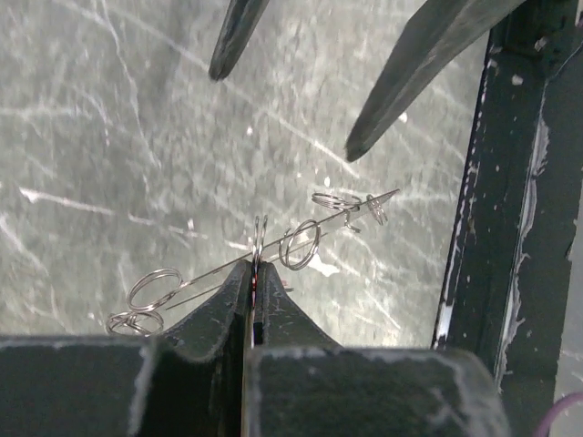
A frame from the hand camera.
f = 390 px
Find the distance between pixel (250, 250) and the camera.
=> 386 millimeters
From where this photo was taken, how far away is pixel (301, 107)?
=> 411 millimeters
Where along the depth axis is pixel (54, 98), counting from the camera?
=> 397 millimeters
